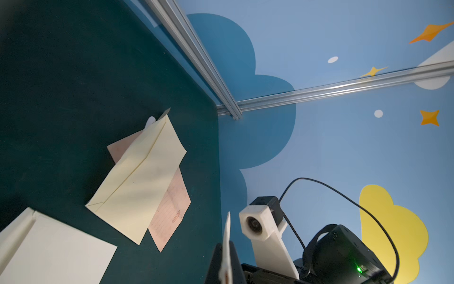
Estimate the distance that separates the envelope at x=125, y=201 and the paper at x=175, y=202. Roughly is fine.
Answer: Estimated: 13 centimeters.
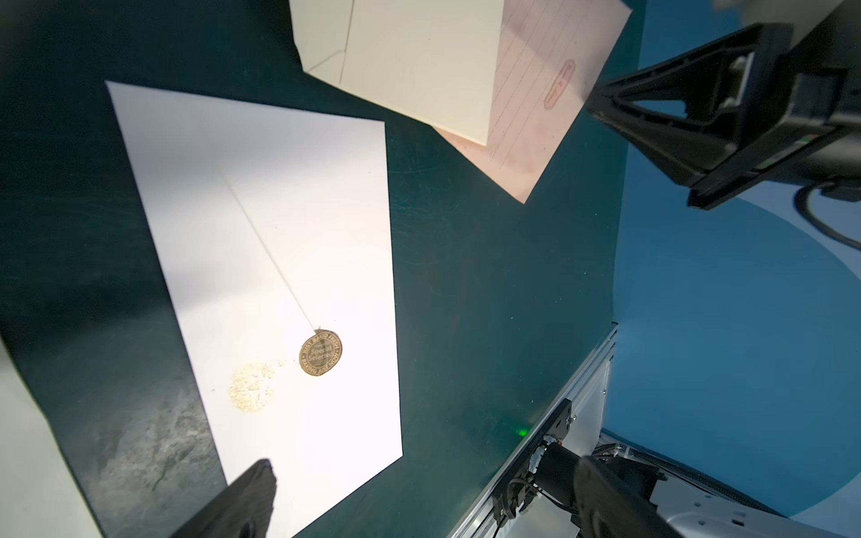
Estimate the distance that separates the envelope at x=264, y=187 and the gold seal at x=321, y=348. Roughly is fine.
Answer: Estimated: 8 centimeters.
